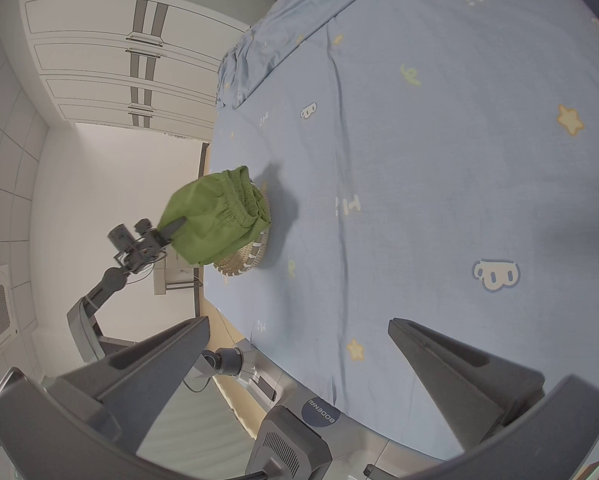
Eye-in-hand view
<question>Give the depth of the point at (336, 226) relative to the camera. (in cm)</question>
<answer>About 33.5 cm.</answer>
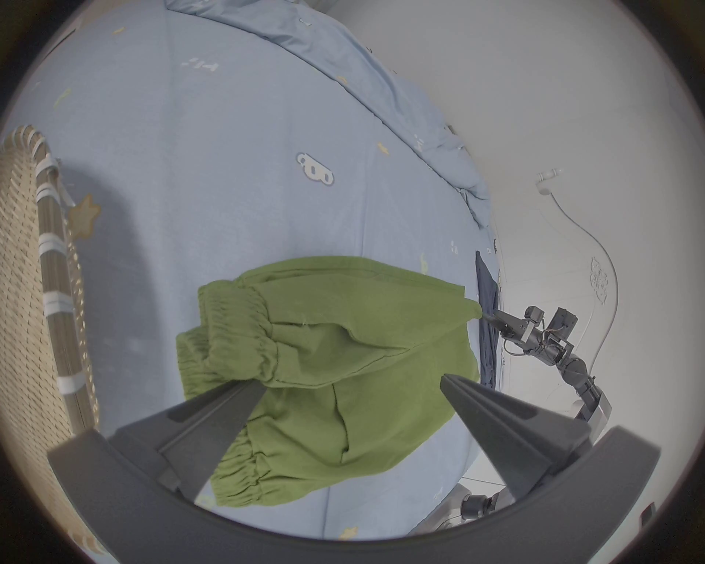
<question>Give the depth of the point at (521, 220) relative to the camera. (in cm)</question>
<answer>About 86.1 cm.</answer>
